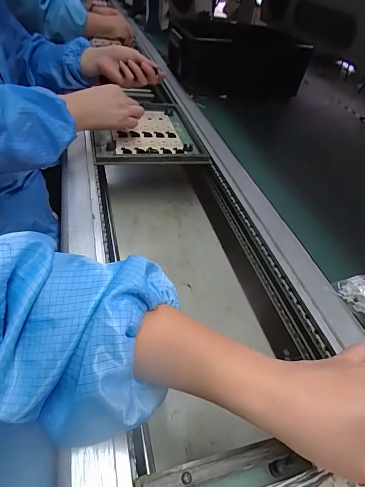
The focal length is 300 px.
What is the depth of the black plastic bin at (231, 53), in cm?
82.0
